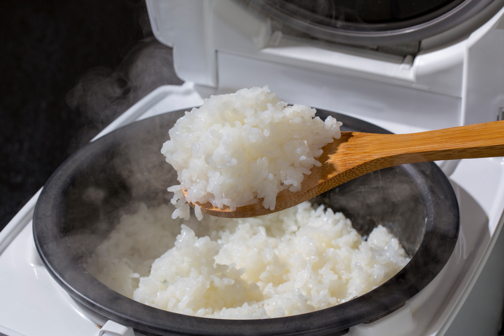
Of the spot at (337, 239) and the mound of rice on paddle, the one with the larger depth is the spot at (337, 239).
The z-distance from the camera to the spot at (416, 75) is 324 mm.
Going straight from the mound of rice on paddle at (244, 149) to the spot at (256, 21) covers 115 mm.
Comparing how far the spot at (286, 187) and the spot at (256, 21) are from the camera, the nearer is the spot at (286, 187).
